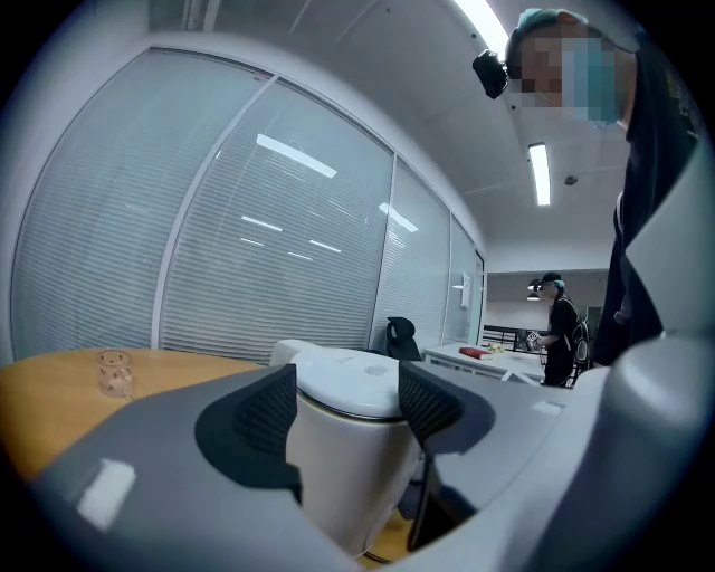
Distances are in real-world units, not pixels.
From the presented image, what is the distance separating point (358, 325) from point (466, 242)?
6.975ft

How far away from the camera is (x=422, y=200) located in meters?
1.445

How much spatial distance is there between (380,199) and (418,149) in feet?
3.387

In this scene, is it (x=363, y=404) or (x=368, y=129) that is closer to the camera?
(x=363, y=404)

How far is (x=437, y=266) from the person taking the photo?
157.2 centimetres

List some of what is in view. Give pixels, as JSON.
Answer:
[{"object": "kettle", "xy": [348, 447]}]

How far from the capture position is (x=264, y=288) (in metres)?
0.683

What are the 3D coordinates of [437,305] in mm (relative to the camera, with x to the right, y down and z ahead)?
(803, 211, 1576)

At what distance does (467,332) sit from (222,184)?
119.98 inches

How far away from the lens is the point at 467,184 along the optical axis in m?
2.285

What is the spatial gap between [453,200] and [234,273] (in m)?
2.422

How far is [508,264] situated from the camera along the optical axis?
263.7cm

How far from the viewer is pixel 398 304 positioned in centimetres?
120.6

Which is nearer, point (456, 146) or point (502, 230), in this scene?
point (456, 146)

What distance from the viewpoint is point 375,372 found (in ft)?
0.386

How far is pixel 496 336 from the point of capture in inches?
112.83

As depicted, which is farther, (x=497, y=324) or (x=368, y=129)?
(x=497, y=324)

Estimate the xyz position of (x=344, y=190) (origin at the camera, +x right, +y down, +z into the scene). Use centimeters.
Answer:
(-7.1, -56.1, 92.6)
